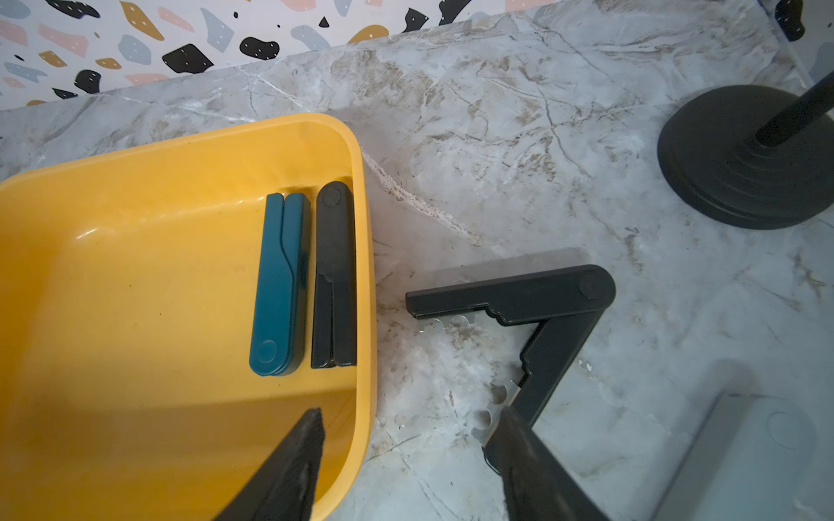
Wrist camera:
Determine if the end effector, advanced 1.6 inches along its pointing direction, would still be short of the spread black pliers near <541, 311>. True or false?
True

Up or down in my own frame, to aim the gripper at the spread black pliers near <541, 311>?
For pointing at the spread black pliers near <541, 311>, the required vertical shift in the tool frame is down.

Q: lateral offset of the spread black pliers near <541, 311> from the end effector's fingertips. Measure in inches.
Roughly 3.4 inches right for the spread black pliers near <541, 311>.

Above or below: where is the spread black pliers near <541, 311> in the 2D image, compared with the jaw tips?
The spread black pliers near <541, 311> appears above the jaw tips in the 2D image.

